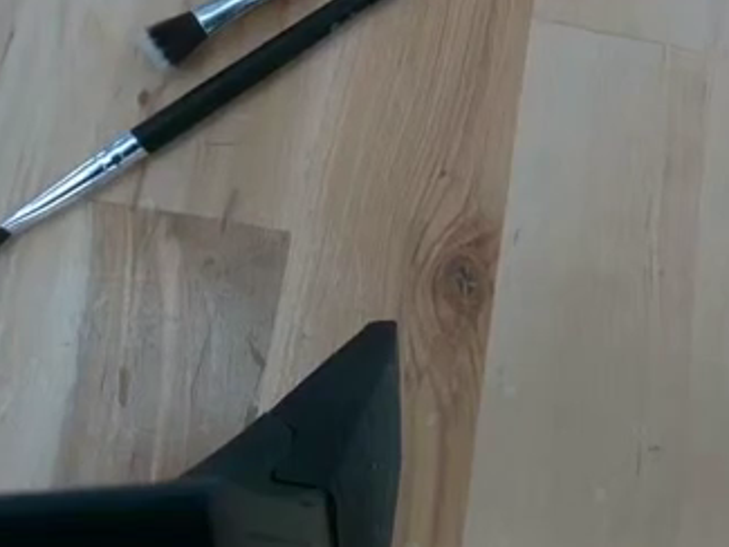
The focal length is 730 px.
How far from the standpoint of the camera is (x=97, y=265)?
0.15 m

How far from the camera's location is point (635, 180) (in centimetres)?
15.6

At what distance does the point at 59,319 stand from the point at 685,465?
0.13 meters

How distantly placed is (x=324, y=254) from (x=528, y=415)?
54 mm

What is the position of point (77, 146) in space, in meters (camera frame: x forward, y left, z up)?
(0.160, 0.058, 0.026)

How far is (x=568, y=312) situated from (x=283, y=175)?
0.07 meters

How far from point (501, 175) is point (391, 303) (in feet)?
0.12

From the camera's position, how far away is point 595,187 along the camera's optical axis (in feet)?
0.51

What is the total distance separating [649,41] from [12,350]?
151 mm

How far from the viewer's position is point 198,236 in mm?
156

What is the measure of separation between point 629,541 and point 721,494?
0.02 m

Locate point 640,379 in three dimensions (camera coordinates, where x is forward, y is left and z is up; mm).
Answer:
(148, -59, -23)

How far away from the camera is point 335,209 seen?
0.512 ft

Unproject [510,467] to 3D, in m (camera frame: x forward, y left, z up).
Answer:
(0.147, -0.030, -0.039)

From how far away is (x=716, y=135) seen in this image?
6.17 inches

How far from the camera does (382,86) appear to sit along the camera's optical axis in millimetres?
160

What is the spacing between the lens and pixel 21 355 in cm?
15.3

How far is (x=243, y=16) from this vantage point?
0.16m
